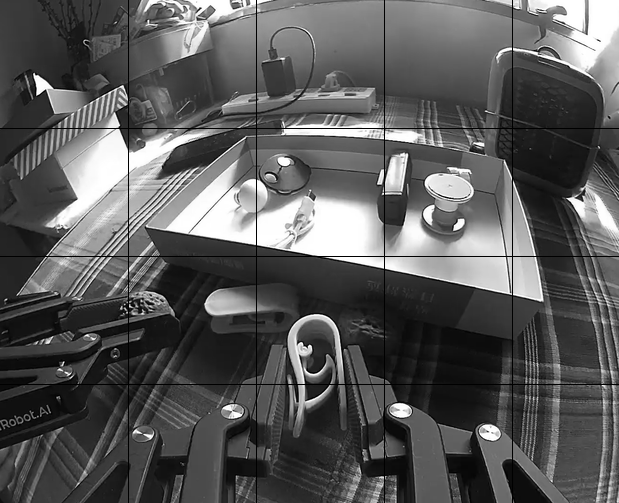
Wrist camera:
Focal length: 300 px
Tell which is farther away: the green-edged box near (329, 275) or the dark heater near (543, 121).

the dark heater

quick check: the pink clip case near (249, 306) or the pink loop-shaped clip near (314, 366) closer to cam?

the pink loop-shaped clip

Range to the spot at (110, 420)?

about 12.1 cm

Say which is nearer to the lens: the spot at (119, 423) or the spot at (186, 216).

the spot at (119, 423)

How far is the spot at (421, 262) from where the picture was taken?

about 17.6 cm

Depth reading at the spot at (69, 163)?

about 34.2 cm

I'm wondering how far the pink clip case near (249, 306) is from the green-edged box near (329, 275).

about 4.2 cm

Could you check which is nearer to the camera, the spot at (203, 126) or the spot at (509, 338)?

the spot at (509, 338)

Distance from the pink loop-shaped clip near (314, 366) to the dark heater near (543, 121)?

about 26.8 cm

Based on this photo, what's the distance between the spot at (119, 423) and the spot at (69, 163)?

about 42.7 cm

